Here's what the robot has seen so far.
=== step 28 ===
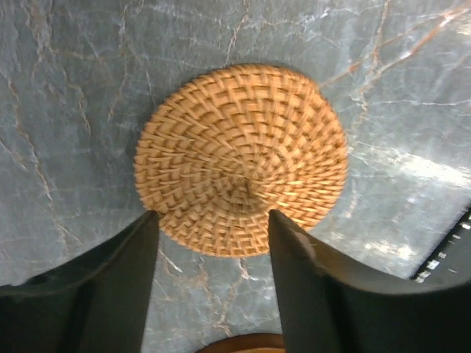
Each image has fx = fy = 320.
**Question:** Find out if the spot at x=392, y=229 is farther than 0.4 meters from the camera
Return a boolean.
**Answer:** False

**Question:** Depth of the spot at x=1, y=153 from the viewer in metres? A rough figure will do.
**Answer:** Approx. 0.13 meters.

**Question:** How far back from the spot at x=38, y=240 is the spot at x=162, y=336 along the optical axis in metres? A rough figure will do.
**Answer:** Approx. 0.05 meters.

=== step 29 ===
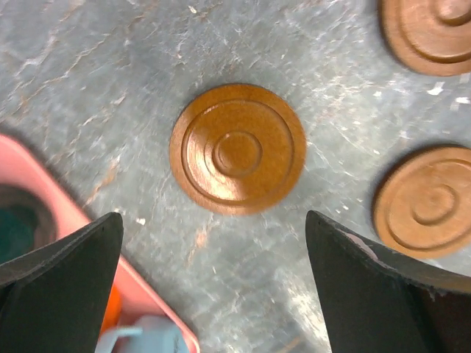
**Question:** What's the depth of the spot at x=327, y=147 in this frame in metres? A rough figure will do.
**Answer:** Approx. 0.27 meters.

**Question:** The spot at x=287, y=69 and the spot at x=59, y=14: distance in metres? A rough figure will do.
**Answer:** Approx. 0.17 meters.

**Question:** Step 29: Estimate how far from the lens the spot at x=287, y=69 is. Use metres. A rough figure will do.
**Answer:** Approx. 0.24 meters.

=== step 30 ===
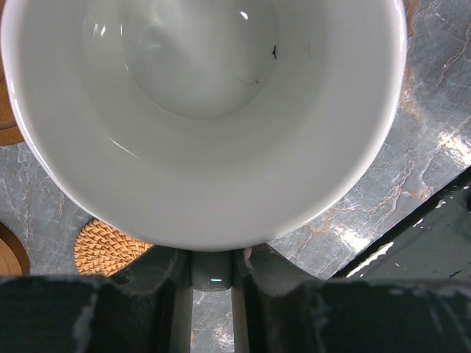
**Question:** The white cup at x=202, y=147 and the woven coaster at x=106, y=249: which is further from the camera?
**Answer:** The woven coaster.

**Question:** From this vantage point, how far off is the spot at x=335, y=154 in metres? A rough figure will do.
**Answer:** Approx. 0.09 meters.

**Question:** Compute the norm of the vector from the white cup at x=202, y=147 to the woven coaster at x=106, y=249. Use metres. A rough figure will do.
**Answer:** Approx. 0.16 meters.

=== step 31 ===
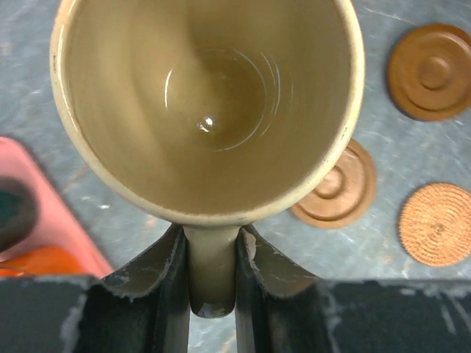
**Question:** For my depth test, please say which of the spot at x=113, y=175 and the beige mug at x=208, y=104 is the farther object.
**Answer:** The beige mug at x=208, y=104.

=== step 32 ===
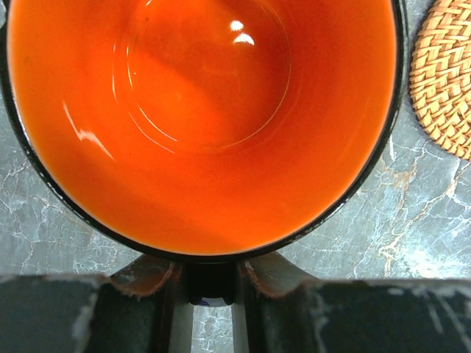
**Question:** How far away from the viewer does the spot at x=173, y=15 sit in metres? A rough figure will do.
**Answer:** Approx. 0.14 meters.

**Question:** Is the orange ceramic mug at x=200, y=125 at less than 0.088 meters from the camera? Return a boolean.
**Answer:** False

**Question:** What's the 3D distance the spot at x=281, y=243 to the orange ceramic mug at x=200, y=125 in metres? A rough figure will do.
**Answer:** Approx. 0.08 meters.

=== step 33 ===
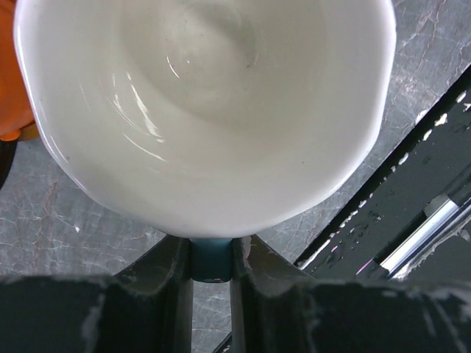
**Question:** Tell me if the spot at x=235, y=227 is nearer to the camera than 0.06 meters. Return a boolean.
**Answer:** False

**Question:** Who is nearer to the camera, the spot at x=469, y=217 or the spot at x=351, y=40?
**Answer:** The spot at x=351, y=40.

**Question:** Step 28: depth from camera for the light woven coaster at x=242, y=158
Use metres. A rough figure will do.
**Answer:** Approx. 0.14 meters.

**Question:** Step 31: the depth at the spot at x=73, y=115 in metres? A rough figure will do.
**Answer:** Approx. 0.08 meters.

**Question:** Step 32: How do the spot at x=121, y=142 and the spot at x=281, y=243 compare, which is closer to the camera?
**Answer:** The spot at x=281, y=243.

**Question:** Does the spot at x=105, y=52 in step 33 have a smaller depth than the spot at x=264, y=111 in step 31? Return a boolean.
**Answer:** True

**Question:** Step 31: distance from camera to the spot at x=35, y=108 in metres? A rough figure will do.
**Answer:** Approx. 0.35 meters.

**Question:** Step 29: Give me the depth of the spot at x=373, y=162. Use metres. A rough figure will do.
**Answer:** Approx. 0.28 meters.

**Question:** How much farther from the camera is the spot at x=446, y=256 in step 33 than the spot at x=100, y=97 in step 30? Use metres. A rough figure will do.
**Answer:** 0.14 meters.

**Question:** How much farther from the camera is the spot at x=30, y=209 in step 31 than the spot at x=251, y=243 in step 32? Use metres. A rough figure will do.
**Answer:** 0.26 meters.

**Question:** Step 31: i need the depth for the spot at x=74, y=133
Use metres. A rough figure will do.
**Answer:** Approx. 0.08 meters.

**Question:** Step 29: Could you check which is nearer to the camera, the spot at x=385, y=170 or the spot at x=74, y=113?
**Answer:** The spot at x=74, y=113.

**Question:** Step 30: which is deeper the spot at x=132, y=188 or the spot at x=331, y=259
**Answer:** The spot at x=331, y=259.

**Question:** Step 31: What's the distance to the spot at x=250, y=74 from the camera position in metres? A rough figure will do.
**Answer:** Approx. 0.14 meters.

